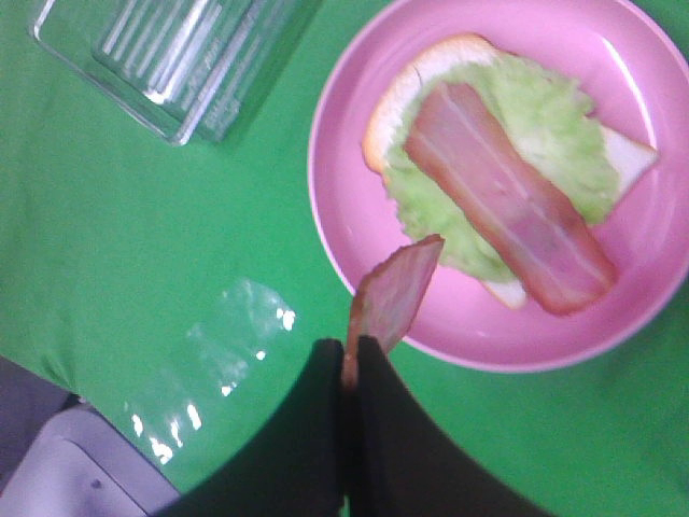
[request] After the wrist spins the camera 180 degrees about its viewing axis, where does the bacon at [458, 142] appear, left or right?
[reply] left
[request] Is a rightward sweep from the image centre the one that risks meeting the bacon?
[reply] yes
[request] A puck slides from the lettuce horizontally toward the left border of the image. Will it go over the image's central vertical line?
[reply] yes
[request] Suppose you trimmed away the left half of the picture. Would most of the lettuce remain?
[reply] yes
